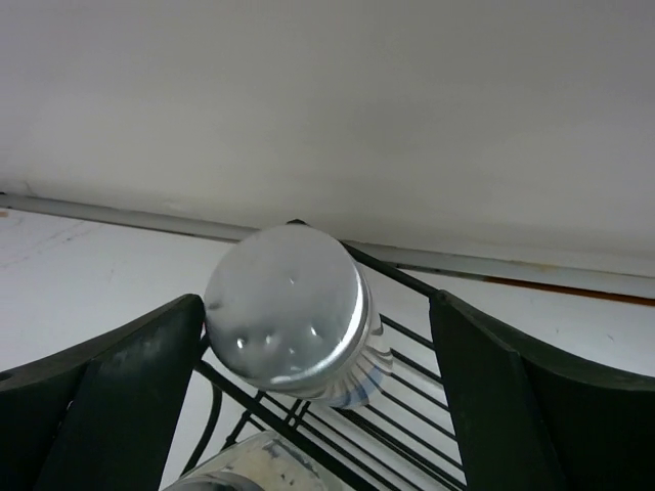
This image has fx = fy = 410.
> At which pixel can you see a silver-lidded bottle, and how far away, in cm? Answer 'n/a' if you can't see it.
(281, 317), 13.4 cm
